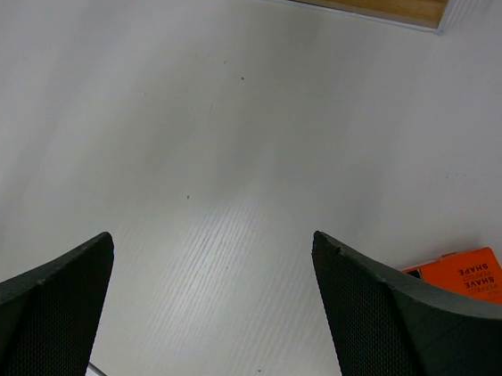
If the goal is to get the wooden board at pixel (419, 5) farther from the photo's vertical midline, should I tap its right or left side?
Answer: left
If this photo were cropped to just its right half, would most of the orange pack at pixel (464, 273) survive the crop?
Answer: yes
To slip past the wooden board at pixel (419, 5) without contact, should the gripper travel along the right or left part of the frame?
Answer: left
